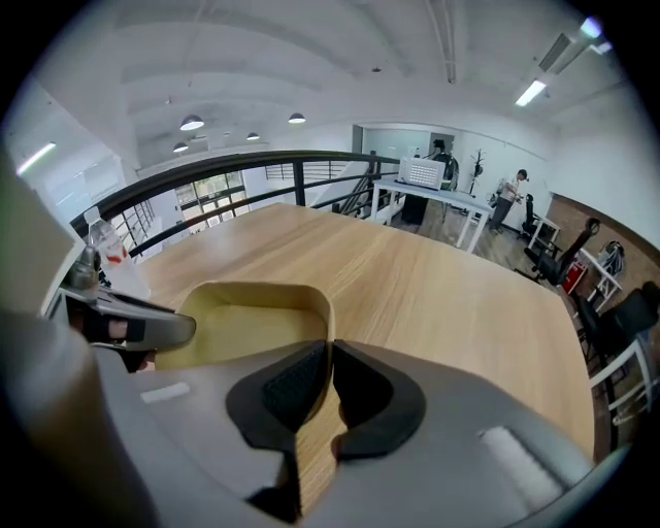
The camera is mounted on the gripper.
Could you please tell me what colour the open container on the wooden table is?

The open container is yellow.

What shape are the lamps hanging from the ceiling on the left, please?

Dome-shaped.

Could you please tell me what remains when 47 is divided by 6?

A remainder of 5.

How far is the black railing seen at (269,160) away from pixel (209,167) (meters)? Format: JSON

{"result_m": 0.31}

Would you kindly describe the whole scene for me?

A gripper is working at a wooden table that holds an open container and a plastic bottle. Beyond the table there is a railing, and the large indoor room has other desks and some chairs. A person is standing in the background.

